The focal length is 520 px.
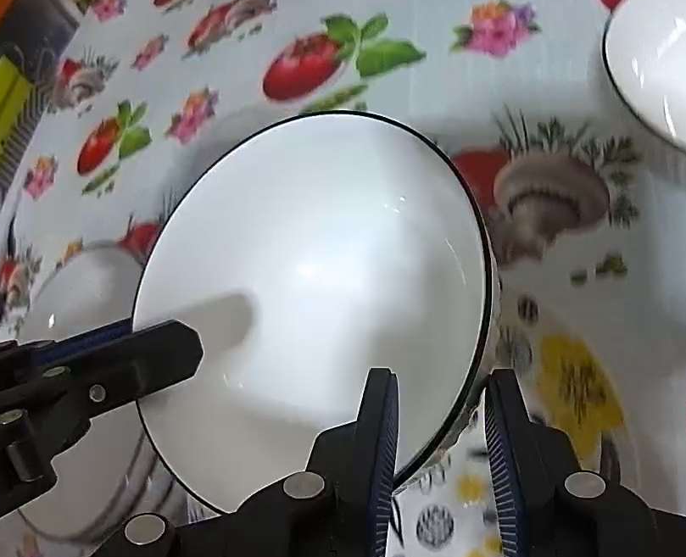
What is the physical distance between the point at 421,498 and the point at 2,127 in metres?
0.68

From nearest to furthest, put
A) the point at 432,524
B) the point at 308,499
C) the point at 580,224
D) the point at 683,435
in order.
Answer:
the point at 308,499, the point at 683,435, the point at 432,524, the point at 580,224

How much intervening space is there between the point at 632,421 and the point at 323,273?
0.436ft

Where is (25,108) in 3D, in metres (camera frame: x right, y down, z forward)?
(-0.454, -0.222, 0.602)

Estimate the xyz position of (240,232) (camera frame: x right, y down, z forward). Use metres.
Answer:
(-0.037, -0.016, 0.182)

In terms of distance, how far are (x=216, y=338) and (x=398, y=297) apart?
2.63 inches

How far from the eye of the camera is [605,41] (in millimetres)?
175

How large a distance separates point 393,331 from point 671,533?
11.4cm

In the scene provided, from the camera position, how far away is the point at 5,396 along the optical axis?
11.3 centimetres

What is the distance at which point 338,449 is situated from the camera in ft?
0.30

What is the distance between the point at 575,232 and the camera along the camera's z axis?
21.8 cm

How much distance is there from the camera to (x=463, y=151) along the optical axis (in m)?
0.27

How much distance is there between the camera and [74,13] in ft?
2.39

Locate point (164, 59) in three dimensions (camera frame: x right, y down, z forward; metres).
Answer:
(-0.189, -0.216, 0.478)

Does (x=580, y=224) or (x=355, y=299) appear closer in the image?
(x=355, y=299)

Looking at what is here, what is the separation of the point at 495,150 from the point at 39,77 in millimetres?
711

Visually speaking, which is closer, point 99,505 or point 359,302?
point 359,302

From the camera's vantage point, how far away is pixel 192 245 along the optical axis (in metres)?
0.18

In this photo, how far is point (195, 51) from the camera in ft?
1.48

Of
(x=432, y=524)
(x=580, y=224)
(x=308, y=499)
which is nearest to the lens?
(x=308, y=499)

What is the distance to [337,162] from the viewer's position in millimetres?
163

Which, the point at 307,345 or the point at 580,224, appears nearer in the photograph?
the point at 307,345

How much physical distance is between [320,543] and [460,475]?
0.454 feet
